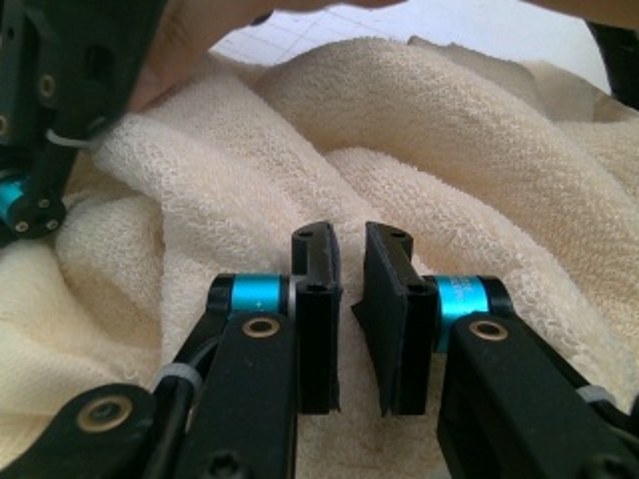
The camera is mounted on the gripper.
depth at the spot at pixel (x=368, y=154)	0.137 m.
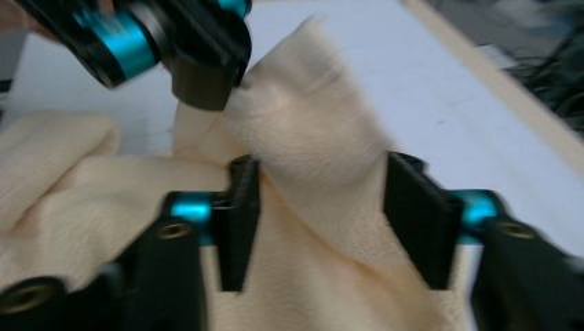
depth at the spot at pixel (x=383, y=82)	0.345 m.
